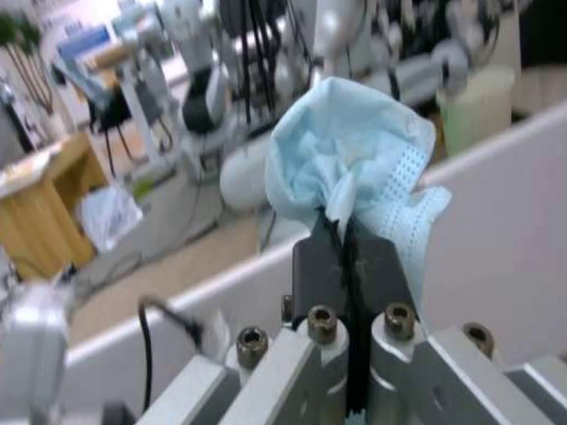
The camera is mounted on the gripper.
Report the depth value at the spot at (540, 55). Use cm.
123.8 cm
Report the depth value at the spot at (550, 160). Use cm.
54.8 cm
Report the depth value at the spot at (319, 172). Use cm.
14.0 cm
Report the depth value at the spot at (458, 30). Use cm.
88.4 cm
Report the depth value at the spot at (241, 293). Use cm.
52.3 cm
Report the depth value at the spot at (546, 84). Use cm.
130.6 cm
